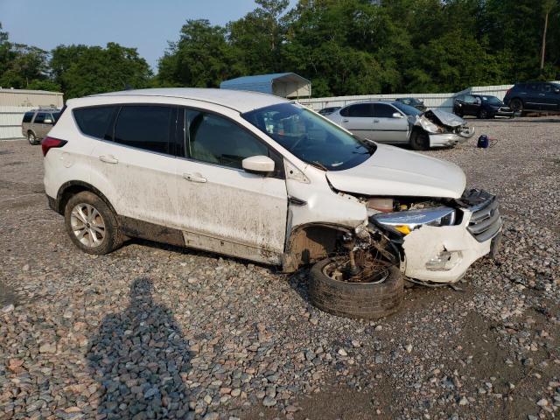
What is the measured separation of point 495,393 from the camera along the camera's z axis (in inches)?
117

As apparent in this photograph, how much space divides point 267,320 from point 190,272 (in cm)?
136

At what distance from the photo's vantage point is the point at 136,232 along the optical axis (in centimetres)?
517

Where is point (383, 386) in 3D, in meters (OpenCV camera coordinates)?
(0.68, 1.15, 3.08)

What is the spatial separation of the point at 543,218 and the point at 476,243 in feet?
10.2

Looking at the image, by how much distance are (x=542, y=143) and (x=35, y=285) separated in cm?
1531

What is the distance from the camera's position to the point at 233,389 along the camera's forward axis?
3090 millimetres

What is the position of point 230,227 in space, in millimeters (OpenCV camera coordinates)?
(-478, 173, 4562)

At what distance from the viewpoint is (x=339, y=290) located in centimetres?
386

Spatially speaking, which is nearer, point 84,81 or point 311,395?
point 311,395

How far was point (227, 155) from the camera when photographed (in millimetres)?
4578

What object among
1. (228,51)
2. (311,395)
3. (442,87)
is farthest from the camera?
(228,51)

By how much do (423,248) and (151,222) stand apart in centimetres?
278

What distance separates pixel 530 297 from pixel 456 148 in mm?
11543

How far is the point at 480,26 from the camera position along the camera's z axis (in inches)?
2019

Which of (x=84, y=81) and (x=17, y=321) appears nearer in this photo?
(x=17, y=321)

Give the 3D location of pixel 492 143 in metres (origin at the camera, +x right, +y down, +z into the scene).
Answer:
(7.00, -2.21, 15.56)

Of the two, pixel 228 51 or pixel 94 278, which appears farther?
pixel 228 51

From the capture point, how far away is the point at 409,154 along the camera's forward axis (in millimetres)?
5051

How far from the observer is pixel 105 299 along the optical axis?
446cm

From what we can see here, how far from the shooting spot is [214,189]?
4.55m

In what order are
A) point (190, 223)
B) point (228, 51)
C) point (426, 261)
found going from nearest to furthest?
point (426, 261) → point (190, 223) → point (228, 51)

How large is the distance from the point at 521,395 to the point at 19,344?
3634mm
